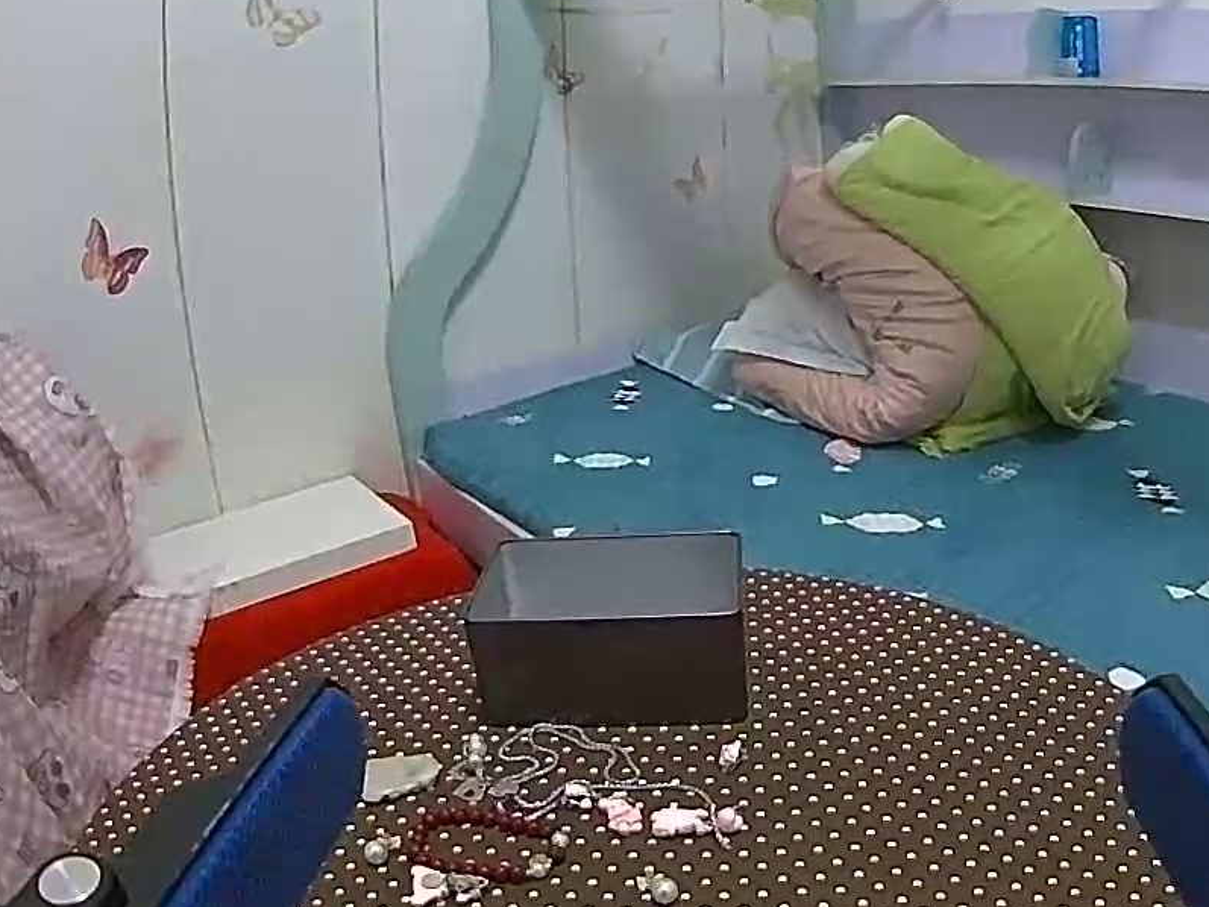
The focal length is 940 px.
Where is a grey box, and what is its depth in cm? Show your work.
Location: (578, 628)
Edge pixels: (468, 636), (742, 627)
Span in the image = √((742 - 468)² + (636 - 627)²) = 274 px
True span ≈ 14.1 cm
Depth = focal length · true span / span in the image = 940 · 14.1 / 274 = 48.4 cm
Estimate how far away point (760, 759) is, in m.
0.449
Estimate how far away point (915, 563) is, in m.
1.208
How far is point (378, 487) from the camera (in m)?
1.724
